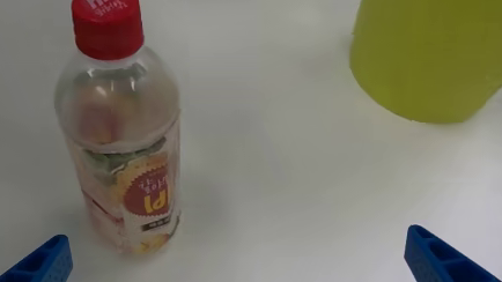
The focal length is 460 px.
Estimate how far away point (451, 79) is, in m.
0.412
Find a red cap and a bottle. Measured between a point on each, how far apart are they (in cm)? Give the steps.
Red cap: pixel (101, 20), depth ≈ 19.3 cm
Bottle: pixel (118, 114), depth ≈ 22.4 cm
Gap across the image ≈ 4.1 cm
Depth gap = 22.4 - 19.3 = 3.1 cm
Distance = √(gap across the image² + depth gap²) = √(4.1² + 3.1²) = 5.1 cm
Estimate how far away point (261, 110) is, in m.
0.453
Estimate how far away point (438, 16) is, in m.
0.371
